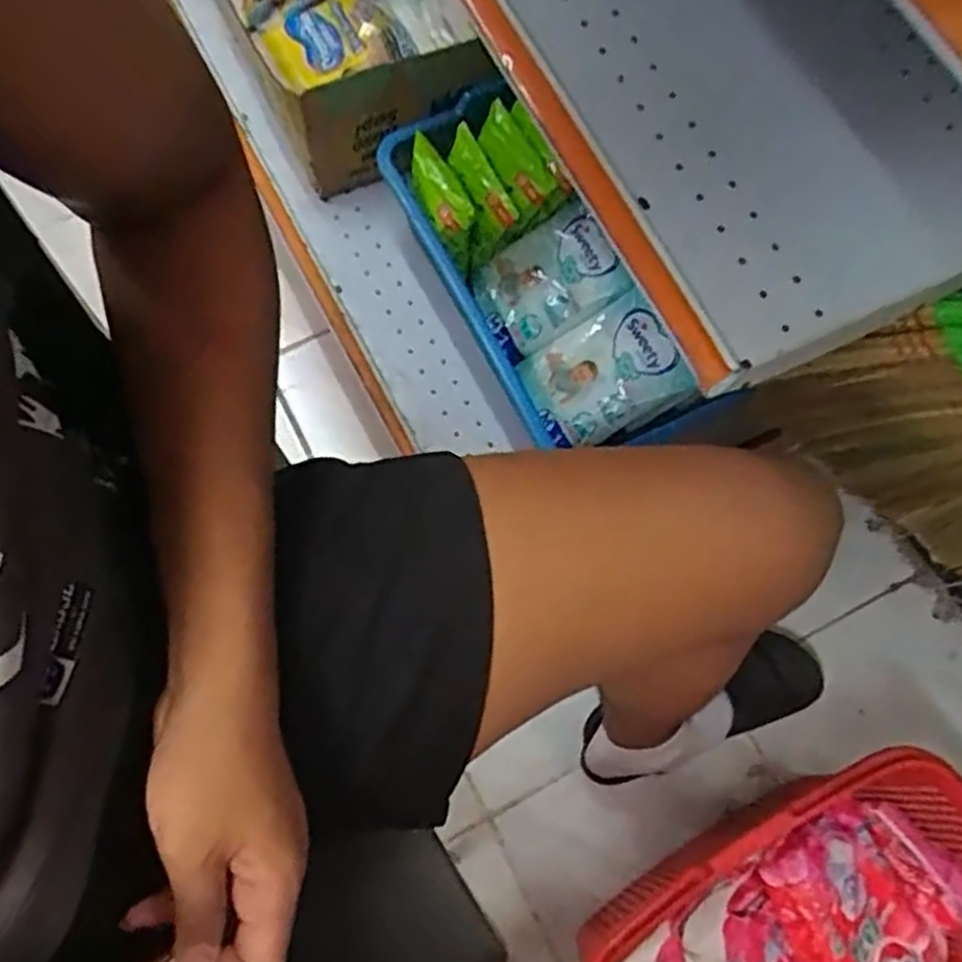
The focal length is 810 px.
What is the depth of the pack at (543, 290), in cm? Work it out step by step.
Opposite edges: (487, 318), (608, 241)
Real size ≈ 13.8 cm
Size in pixels = √((608 − 487)² + (318 − 241)²) = 143 px
Distance = focal length × real size ÷ size in pixels = 810 × 13.8 ÷ 143 = 78.2 cm
